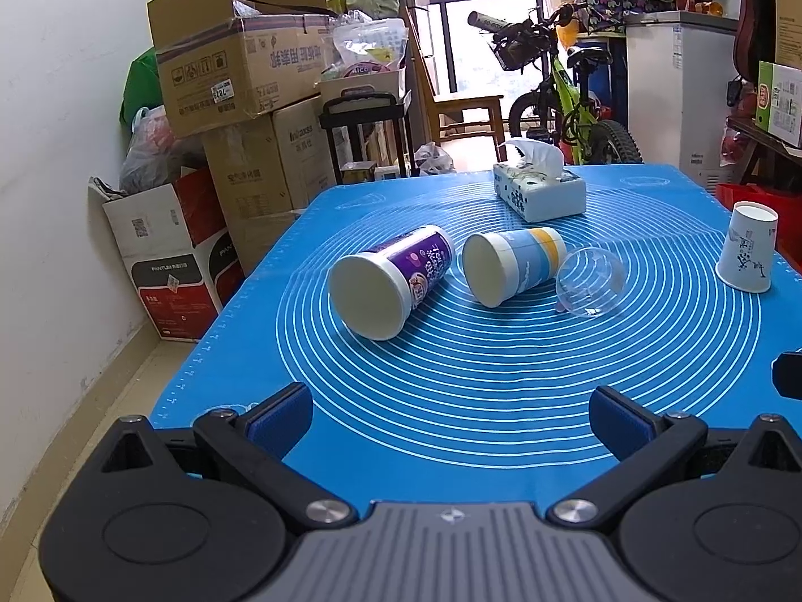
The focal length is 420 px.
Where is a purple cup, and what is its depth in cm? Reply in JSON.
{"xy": [391, 282], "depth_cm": 34.2}
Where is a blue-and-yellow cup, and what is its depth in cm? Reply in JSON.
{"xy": [513, 265], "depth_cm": 36.8}
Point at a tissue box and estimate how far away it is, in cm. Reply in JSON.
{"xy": [538, 189], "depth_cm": 52.8}
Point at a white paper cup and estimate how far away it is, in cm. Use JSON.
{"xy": [747, 248], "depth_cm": 35.2}
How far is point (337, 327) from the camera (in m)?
0.40
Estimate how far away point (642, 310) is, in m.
0.37
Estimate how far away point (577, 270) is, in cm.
39.9
